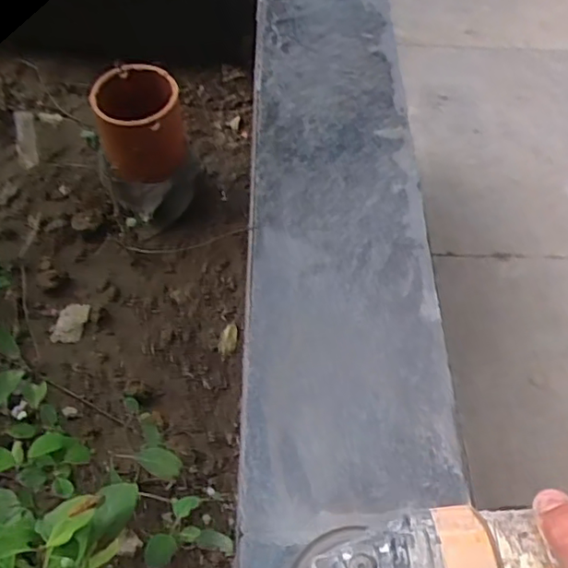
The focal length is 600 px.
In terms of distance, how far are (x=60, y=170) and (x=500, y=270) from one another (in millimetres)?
711

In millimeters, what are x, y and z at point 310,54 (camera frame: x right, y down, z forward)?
(29, -251, 653)

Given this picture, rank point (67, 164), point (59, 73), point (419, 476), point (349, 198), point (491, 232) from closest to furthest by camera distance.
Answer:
1. point (419, 476)
2. point (349, 198)
3. point (67, 164)
4. point (59, 73)
5. point (491, 232)

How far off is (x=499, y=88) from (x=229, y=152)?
0.80 metres

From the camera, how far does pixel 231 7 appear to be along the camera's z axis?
746mm

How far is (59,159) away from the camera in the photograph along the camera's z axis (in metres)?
0.68

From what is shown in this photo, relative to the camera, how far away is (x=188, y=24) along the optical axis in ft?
2.49

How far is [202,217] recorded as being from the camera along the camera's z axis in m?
0.66

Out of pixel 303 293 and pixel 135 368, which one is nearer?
pixel 303 293

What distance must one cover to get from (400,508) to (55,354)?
0.33 meters

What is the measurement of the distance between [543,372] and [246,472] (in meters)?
0.64

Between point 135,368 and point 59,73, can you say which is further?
point 59,73

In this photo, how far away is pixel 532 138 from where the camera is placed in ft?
3.90

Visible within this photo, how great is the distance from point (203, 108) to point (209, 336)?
0.34 m

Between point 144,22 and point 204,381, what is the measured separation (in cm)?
48.8

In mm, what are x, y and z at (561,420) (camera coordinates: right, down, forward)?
(394, 195, 845)

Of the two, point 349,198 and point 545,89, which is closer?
point 349,198

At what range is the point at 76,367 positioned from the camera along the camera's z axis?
1.767ft

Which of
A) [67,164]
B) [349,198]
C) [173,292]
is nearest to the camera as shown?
[349,198]

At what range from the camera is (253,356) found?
0.44 meters

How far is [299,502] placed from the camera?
38.7 cm

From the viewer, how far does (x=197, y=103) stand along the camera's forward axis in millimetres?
767

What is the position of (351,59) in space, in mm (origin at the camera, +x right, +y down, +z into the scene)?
(73, -243, 643)
